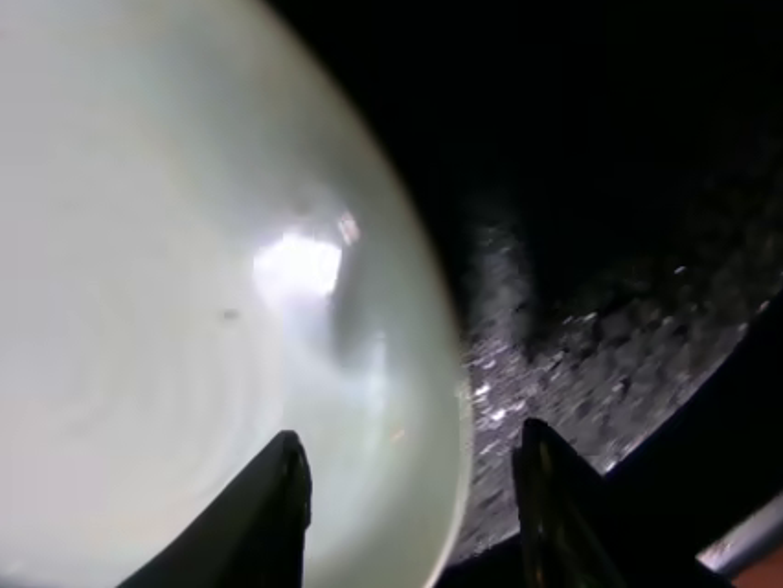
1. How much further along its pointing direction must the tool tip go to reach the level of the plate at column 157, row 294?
approximately 3.0 cm
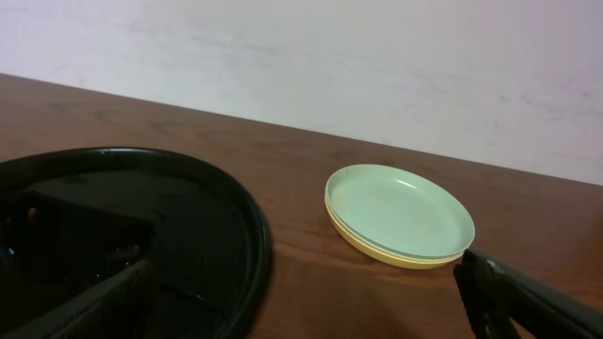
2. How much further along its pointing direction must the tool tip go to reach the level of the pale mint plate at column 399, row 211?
approximately 28.0 cm
